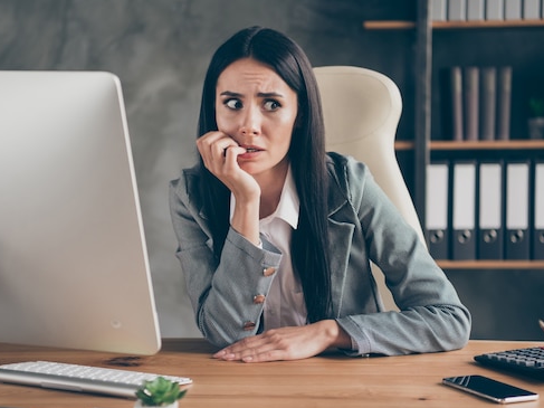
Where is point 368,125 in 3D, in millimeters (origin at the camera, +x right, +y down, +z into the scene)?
(220, -179, 1866)

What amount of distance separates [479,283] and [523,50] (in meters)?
0.90

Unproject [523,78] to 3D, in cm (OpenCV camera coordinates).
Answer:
(95, -47, 309)

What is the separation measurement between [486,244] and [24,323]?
2.04m

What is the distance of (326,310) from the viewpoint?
5.17 ft

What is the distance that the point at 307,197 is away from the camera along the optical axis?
1.60m

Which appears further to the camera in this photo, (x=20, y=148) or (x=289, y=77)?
(x=289, y=77)

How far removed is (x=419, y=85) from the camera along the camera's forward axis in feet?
9.35

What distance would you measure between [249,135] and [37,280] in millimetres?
663

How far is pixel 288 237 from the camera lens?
5.37 feet

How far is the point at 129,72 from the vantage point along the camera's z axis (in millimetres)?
3213

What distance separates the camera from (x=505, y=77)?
2820 millimetres

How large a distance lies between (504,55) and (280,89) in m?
1.77

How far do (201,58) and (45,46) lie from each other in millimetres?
627

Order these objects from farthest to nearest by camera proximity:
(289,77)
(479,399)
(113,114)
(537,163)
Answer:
(537,163)
(289,77)
(479,399)
(113,114)

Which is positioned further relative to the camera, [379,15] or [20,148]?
[379,15]

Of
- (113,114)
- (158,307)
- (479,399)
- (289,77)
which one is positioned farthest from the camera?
(158,307)

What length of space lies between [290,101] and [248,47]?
0.14 metres

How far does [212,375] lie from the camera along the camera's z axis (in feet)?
3.82

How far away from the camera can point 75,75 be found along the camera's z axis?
0.87m

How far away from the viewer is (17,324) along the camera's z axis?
106cm

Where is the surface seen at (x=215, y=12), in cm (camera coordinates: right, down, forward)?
(-22, -74, 317)
